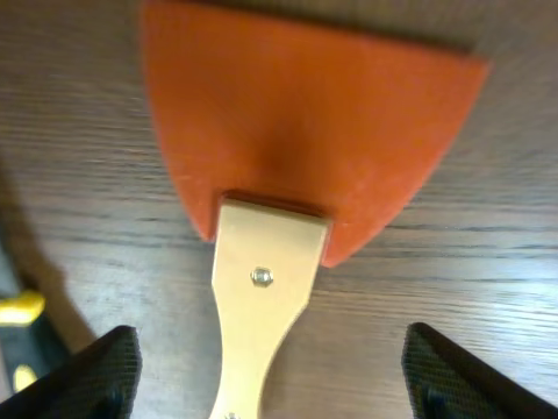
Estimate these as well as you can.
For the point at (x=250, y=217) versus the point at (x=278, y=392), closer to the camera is the point at (x=250, y=217).
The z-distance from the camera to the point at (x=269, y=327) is 5.4 inches.
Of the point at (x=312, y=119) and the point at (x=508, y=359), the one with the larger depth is the point at (x=508, y=359).
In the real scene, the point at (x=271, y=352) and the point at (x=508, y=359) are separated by 3.8 inches, point to point.
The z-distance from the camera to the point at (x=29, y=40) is 4.9 inches.
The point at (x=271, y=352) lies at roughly 5.6 inches from the camera.
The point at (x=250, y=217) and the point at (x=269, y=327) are 1.7 inches apart.
